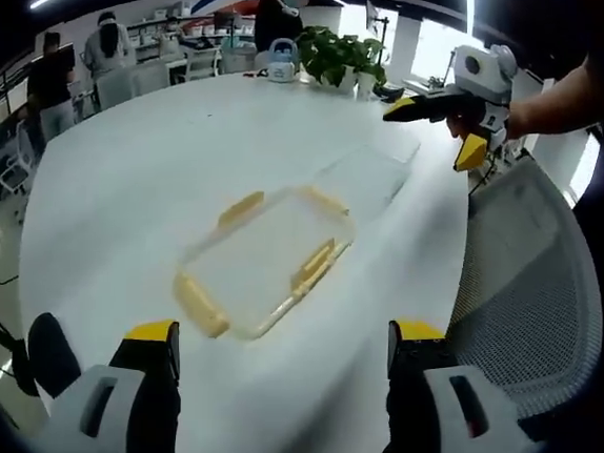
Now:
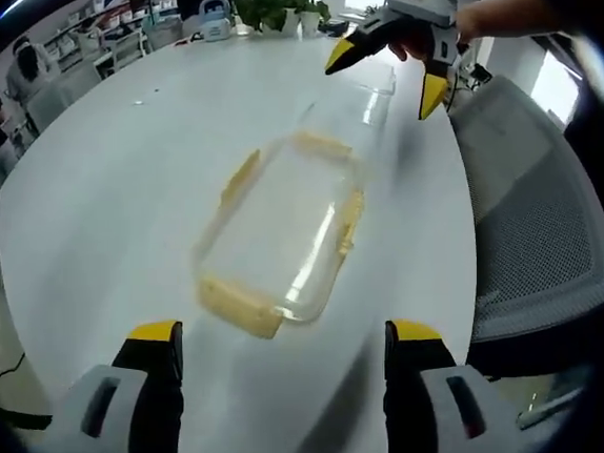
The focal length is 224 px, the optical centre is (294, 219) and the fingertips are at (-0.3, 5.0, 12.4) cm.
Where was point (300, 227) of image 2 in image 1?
[272, 264]
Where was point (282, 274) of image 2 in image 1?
[242, 297]
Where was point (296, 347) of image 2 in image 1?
[230, 354]
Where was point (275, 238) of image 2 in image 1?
[249, 266]
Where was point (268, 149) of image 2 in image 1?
[274, 194]
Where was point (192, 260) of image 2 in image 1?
[177, 260]
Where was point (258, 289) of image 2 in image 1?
[218, 299]
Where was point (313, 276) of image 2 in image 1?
[266, 305]
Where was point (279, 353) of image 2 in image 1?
[218, 354]
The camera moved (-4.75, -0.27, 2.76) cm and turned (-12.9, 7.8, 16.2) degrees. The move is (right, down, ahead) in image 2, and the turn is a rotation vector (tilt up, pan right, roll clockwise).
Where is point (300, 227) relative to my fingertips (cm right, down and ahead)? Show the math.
Same point in image 1: (272, 264)
Lens distortion: small
Corrected for the turn = (272, 264) rotated by (12.9, -7.8, -16.2) degrees = (248, 223)
Shift in x = 248 - 300 = -52 px
Pixels from centre = 248 - 294 = -46 px
Depth = (focal length * move right - pixels from centre * move ahead) / shift = (224 * (-4.75) - (-46) * 2.76) / (-52) = (-1064 - (-126.96)) / (-52) = -937.04 / (-52) = 18.0 cm
Right of the camera = (x - centre x) * depth / focal length = (300 - 294) * 18.0 / 224 = 0.5 cm
Down from the camera = (y - centre y) * depth / focal length = (227 - 219) * 18.0 / 224 = 0.6 cm
Offset = (right, down, depth) - fingertips = (0.5, 0.6, 18.0) - (-0.3, 5.0, 12.4) = (0.8, -4.4, 5.6) cm
Between the fingers? no
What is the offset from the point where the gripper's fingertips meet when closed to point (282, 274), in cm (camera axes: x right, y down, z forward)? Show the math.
Same point in image 1: (242, 297)
Lens distortion: small
Corrected for the turn = (242, 297) rotated by (12.9, -7.8, -16.2) degrees = (230, 261)
Shift in x = 230 - 282 = -52 px
Pixels from centre = 230 - 294 = -64 px
Depth = (focal length * move right - pixels from centre * move ahead) / shift = (224 * (-4.75) - (-64) * 2.76) / (-52) = (-1064 - (-176.64)) / (-52) = -887.36 / (-52) = 17.1 cm
Right of the camera = (x - centre x) * depth / focal length = (282 - 294) * 17.1 / 224 = -0.9 cm
Down from the camera = (y - centre y) * depth / focal length = (274 - 219) * 17.1 / 224 = 4.2 cm
Offset = (right, down, depth) - fingertips = (-0.9, 4.2, 17.1) - (-0.3, 5.0, 12.4) = (-0.6, -0.8, 4.7) cm
Between the fingers? no
